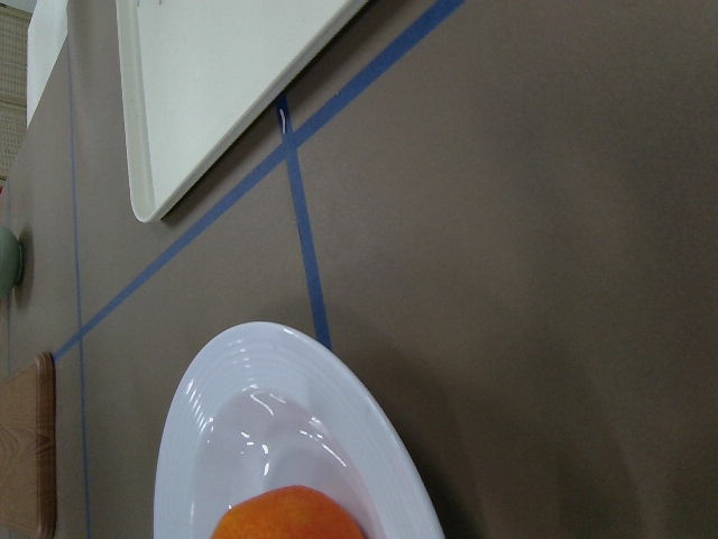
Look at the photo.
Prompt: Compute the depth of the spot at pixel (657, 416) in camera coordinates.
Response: Close to 144 mm.

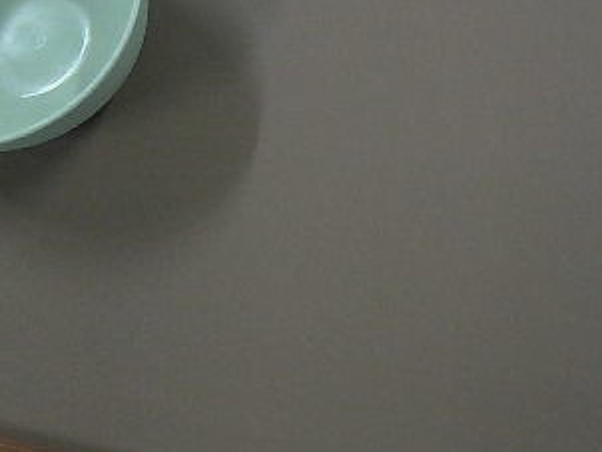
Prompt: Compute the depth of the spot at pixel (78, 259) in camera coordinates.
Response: Close to 424 mm.

